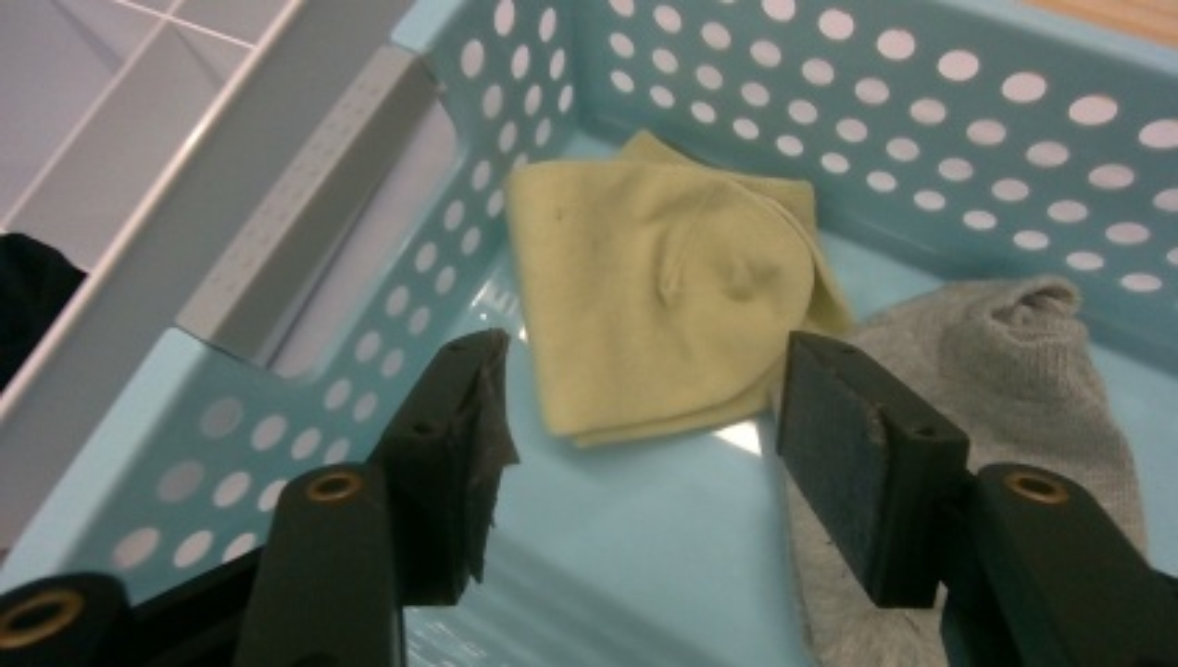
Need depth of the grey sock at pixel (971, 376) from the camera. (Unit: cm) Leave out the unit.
15.1
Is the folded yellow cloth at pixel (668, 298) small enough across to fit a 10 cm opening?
Yep
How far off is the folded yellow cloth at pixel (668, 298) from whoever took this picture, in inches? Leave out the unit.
7.2
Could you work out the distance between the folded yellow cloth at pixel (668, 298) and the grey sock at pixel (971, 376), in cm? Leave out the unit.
8.2
